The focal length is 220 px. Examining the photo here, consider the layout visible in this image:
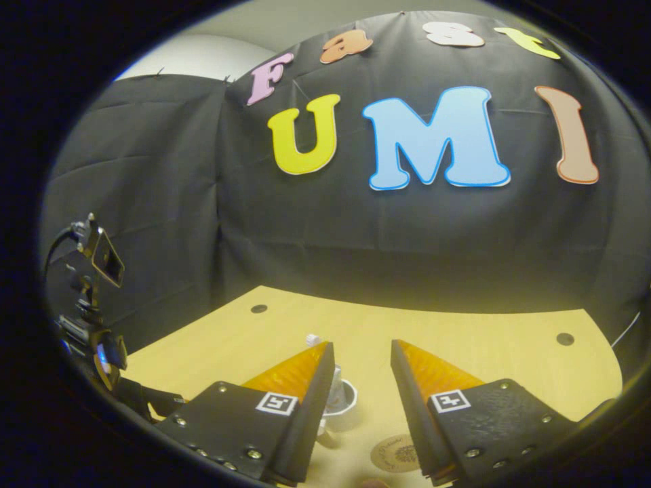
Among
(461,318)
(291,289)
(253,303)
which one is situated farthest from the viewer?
(291,289)

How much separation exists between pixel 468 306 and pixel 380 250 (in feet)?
0.959

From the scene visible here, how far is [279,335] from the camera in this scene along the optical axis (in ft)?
1.522

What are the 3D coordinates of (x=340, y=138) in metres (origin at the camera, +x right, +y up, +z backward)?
(0.033, 0.354, -0.577)

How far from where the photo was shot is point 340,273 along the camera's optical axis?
0.664 m

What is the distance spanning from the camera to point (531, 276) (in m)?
0.328

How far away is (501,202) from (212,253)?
1171mm

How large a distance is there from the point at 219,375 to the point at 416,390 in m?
0.444

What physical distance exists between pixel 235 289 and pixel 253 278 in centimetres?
22.6

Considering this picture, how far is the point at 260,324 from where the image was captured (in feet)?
1.731

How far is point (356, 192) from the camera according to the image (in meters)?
0.581

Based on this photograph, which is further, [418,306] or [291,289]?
[291,289]

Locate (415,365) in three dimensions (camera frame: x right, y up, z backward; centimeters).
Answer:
(4.7, -7.7, -9.6)

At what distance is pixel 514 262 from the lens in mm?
354

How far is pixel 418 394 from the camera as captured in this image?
6.7 centimetres

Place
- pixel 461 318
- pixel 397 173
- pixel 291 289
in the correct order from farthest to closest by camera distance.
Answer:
pixel 291 289
pixel 397 173
pixel 461 318

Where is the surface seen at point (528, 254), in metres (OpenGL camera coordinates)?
(0.447, -0.023, -0.328)

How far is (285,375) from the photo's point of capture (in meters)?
0.095

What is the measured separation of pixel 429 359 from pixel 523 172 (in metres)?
0.484

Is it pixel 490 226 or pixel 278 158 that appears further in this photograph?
pixel 278 158

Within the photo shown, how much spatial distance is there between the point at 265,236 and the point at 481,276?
746 millimetres

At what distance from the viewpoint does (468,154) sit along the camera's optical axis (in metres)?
0.371

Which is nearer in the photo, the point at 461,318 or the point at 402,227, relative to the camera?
the point at 461,318
